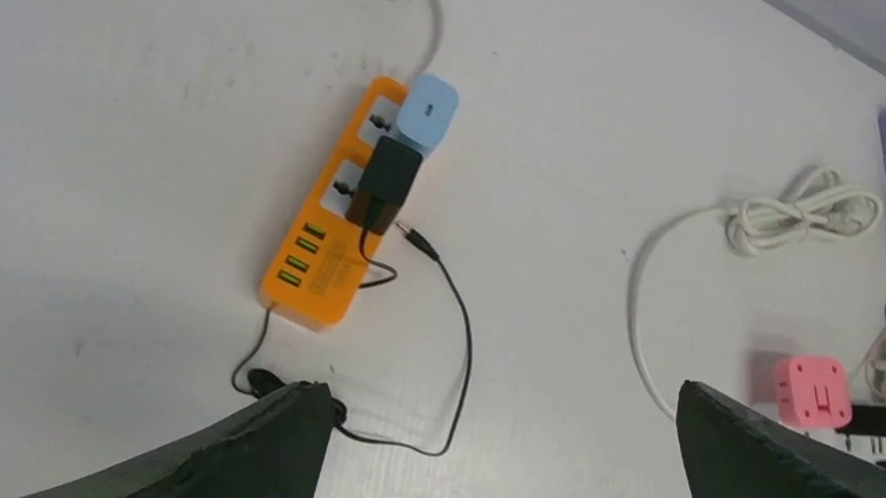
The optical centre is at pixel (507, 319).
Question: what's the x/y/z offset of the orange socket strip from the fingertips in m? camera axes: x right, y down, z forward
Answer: [-0.107, -0.047, 0.194]

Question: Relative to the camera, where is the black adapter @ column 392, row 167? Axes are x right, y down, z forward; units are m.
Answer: [-0.059, -0.080, 0.315]

